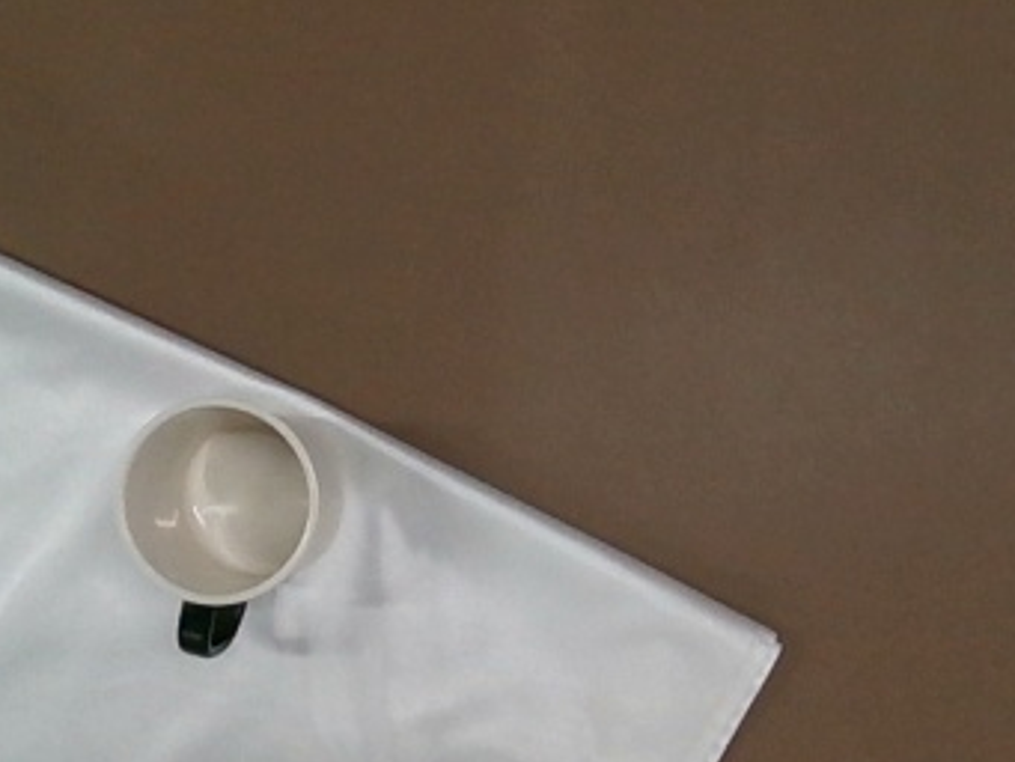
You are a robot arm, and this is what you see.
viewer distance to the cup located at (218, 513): 0.607 m.
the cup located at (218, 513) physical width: 0.097 m.
